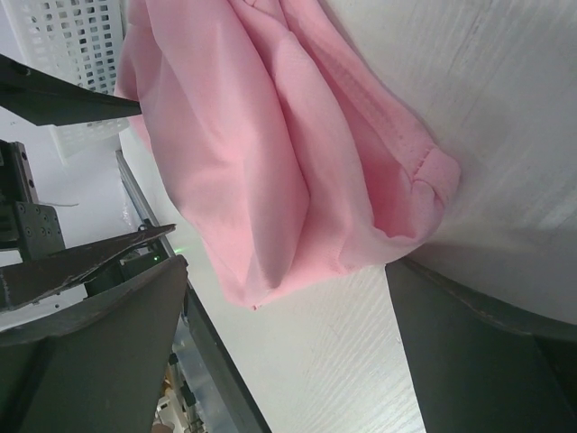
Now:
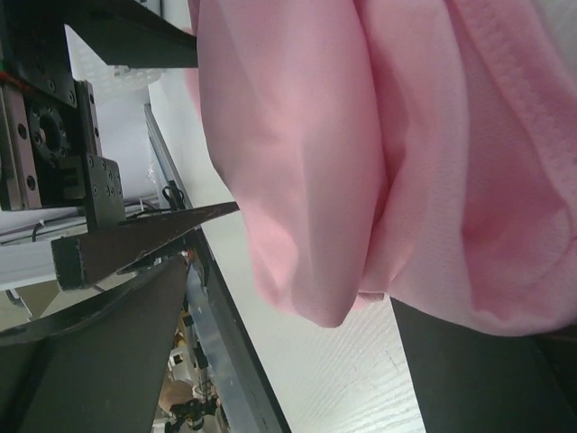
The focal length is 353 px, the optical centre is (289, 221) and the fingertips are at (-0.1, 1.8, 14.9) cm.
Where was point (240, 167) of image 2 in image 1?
[196, 194]
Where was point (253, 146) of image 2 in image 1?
[209, 173]
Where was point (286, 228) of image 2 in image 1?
[241, 230]
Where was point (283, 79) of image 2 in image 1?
[222, 120]
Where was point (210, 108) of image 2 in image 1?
[161, 151]
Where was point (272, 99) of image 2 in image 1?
[217, 135]
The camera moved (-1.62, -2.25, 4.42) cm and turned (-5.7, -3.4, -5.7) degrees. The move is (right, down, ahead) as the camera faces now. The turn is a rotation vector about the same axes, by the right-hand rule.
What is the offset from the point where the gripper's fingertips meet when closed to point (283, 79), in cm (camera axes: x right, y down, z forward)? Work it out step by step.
In image 1: (222, 120)
Lens distortion: small
Without the rotation = (222, 120) rotated by (5.7, 3.4, 5.7) degrees = (254, 77)
Disparity in x = 254 - 283 = -29 px
Pixels from centre = 254 - 289 = -35 px
Depth = (focal length * move right - pixels from centre * move ahead) / disparity = (353 * (-1.62) - (-35) * 4.42) / (-29) = (-571.86 - (-154.7)) / (-29) = -417.16 / (-29) = 14.4 cm
Right of the camera = (x - centre x) * depth / focal length = (283 - 289) * 14.4 / 353 = -0.2 cm
Down from the camera = (y - centre y) * depth / focal length = (79 - 221) * 14.4 / 353 = -5.8 cm
From the fingertips = (right, down, depth) - fingertips = (-0.2, -5.8, 14.4) - (-0.1, 1.8, 14.9) = (-0.1, -7.6, -0.5) cm
Between the fingers? no
